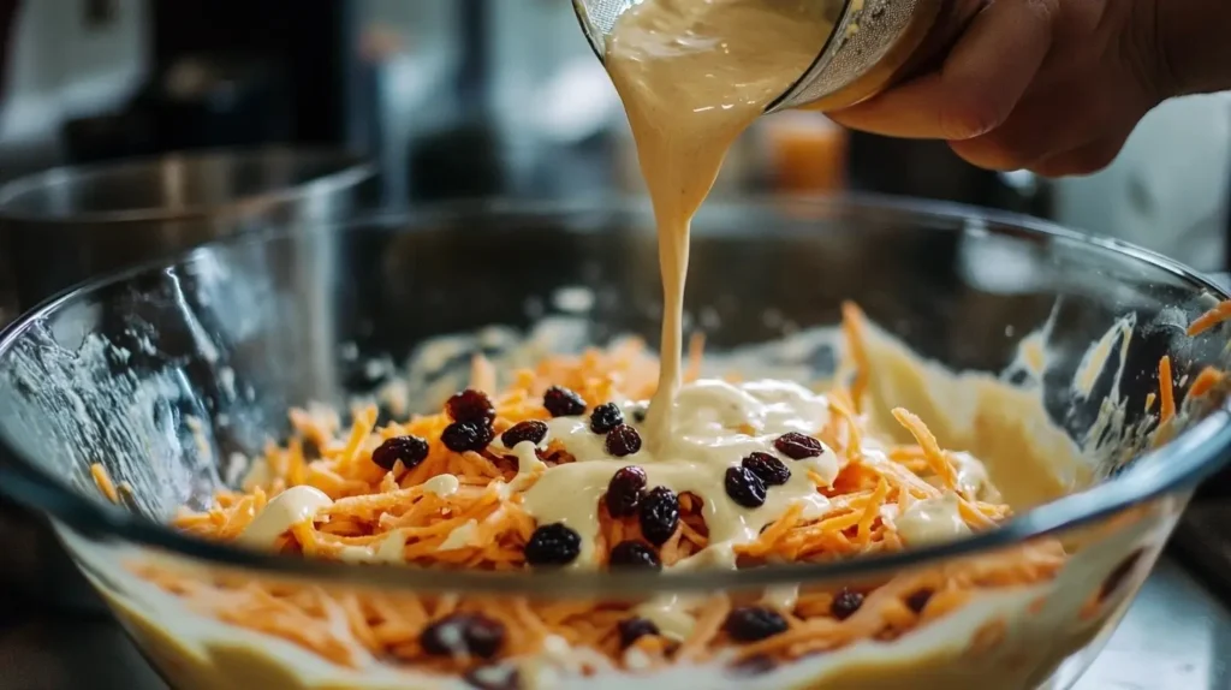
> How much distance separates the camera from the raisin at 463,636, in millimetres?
326 mm
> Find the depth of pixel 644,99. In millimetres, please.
444 mm
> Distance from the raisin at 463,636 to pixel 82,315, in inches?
6.2 in
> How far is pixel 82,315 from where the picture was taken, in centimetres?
43.4 cm
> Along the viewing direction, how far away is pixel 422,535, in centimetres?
40.0 cm
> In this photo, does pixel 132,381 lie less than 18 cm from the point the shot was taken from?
No
